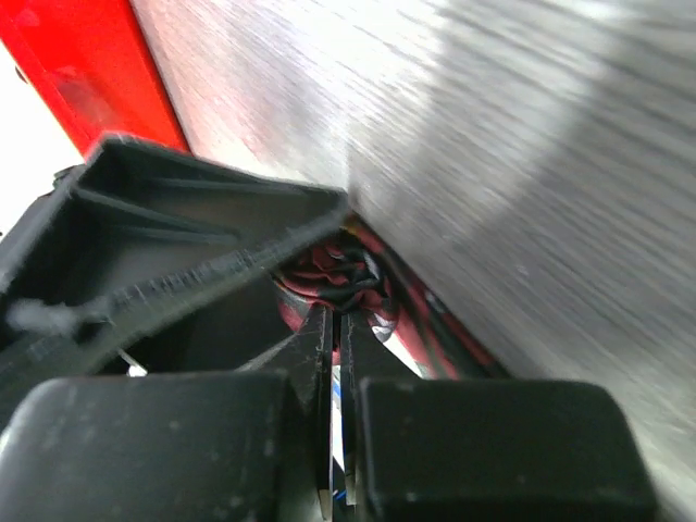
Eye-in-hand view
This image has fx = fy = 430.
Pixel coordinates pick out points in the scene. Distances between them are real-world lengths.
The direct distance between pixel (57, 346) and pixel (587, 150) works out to 0.123m.
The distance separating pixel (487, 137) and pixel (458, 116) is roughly 0.008m.
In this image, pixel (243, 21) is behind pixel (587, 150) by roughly 0.079m.
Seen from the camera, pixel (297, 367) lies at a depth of 0.087m.
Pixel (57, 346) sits 0.105m from the camera.
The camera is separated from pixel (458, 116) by 0.083m.
